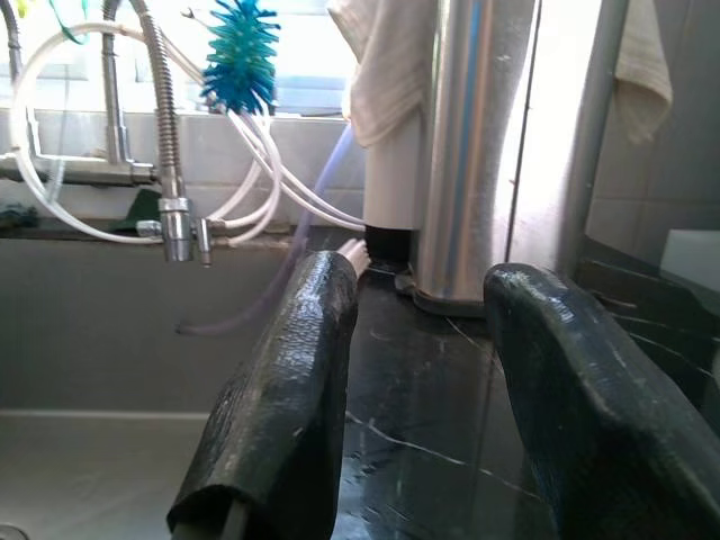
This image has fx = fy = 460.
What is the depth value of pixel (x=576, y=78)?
274 millimetres

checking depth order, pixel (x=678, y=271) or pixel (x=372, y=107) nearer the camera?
pixel (x=372, y=107)

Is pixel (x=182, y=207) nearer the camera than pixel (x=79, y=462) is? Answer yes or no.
yes

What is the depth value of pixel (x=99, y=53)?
479 millimetres

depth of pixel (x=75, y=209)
518 millimetres

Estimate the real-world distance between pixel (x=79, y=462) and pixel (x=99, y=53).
447 millimetres

